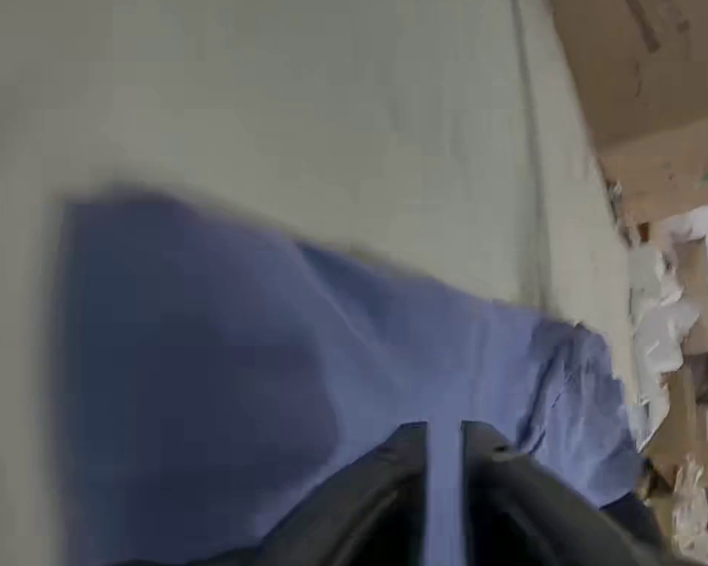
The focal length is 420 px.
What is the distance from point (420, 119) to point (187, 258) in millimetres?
182

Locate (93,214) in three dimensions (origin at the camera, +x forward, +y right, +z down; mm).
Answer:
(116, -82, -19)

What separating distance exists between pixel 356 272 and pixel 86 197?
0.11m

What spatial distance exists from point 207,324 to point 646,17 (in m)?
1.09

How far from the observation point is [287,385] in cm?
15.2

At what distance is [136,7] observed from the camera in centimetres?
12.8

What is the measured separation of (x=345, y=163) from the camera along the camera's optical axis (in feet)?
0.65

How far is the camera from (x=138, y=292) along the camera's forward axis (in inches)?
4.81

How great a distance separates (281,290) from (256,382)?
0.04 meters

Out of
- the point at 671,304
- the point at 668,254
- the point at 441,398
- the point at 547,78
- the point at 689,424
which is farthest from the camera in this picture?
the point at 668,254

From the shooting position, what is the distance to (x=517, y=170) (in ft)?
1.18

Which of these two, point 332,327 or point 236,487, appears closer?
point 236,487

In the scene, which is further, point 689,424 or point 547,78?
point 689,424

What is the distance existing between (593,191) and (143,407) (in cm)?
72.7

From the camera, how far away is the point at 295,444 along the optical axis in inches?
5.81

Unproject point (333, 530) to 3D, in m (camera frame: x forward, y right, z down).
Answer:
(0.068, -0.006, 0.044)

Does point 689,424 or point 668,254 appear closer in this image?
point 689,424

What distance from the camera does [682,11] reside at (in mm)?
611

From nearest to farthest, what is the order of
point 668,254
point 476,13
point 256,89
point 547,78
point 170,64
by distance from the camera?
1. point 170,64
2. point 256,89
3. point 476,13
4. point 547,78
5. point 668,254

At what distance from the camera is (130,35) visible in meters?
0.13

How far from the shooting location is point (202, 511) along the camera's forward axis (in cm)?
11.9

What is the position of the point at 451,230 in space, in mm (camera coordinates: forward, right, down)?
(255, 60, -32)

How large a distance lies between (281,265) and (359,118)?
100 millimetres
